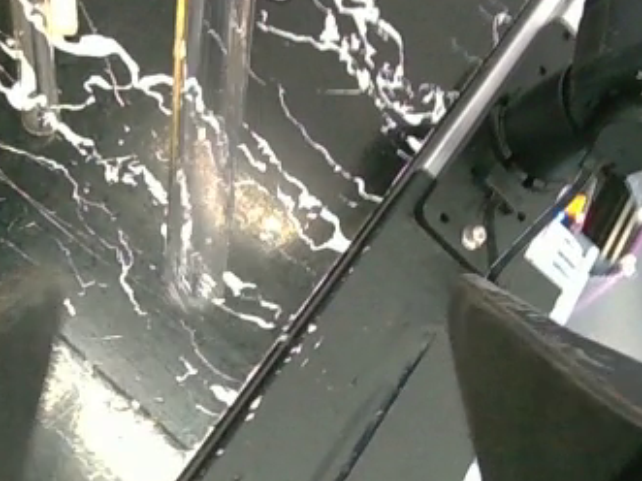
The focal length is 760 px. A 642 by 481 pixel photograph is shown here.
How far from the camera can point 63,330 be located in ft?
1.13

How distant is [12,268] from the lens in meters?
0.34

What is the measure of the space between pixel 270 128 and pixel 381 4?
0.12 m

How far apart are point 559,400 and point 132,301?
0.29 m

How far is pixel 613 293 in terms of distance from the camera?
50.1 centimetres

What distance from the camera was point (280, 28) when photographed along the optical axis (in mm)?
435

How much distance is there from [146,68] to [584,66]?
22.4 centimetres

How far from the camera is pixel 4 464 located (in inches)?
4.82

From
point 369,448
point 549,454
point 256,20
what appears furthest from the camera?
point 256,20

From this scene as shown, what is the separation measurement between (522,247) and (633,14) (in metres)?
0.15

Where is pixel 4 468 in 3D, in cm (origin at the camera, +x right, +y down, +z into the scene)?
(-5.2, 3.8, 12.3)

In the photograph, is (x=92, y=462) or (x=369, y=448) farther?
(x=369, y=448)

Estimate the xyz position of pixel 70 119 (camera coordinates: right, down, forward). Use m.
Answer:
(-0.126, -0.061, 0.368)

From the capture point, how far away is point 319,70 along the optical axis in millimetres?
440

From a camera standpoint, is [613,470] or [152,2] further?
[152,2]

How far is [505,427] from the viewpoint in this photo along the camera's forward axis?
0.404ft

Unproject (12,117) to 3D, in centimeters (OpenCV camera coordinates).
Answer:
(-15.0, -6.0, 35.5)

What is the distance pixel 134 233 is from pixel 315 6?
0.18 m

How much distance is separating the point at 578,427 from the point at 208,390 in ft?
0.95

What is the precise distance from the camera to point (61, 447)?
33.4 centimetres

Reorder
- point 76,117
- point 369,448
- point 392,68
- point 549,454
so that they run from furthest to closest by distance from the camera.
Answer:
1. point 392,68
2. point 369,448
3. point 76,117
4. point 549,454

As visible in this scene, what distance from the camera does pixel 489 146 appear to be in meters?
0.47

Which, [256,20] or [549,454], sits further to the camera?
[256,20]
